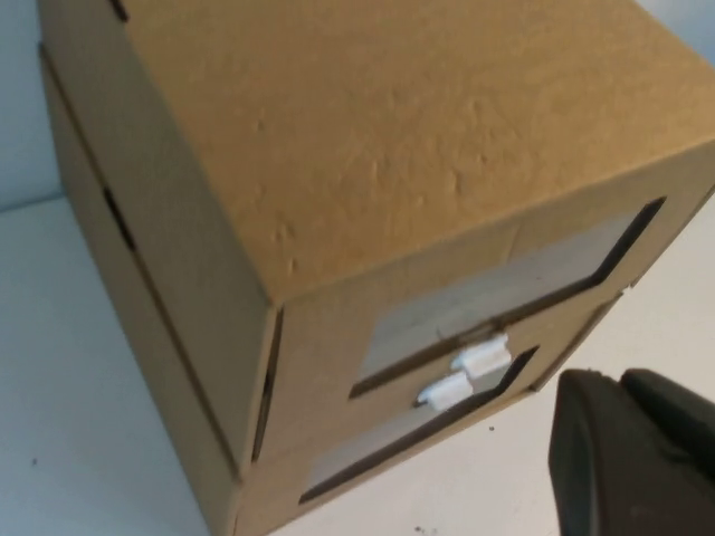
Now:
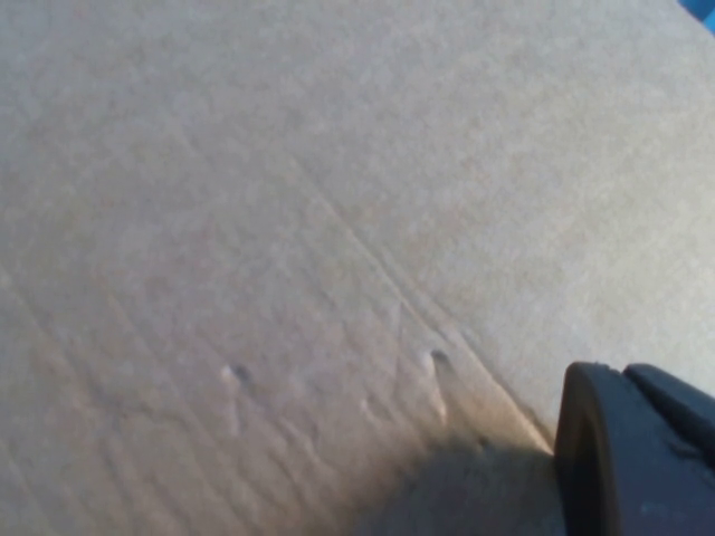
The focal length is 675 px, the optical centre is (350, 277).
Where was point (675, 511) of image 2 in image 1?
on the gripper
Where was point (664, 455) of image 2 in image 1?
on the gripper
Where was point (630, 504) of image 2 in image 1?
on the gripper
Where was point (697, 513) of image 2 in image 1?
on the gripper
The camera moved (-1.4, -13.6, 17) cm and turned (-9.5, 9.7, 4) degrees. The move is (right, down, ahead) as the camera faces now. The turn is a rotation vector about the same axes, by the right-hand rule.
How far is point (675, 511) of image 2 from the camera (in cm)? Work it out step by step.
Match in image 1: it moves with the camera, so can't triangulate
Depth by eye ≈ 7.4 cm
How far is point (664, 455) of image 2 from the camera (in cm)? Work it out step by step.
Match in image 1: it moves with the camera, so can't triangulate
Depth by eye ≈ 8.7 cm
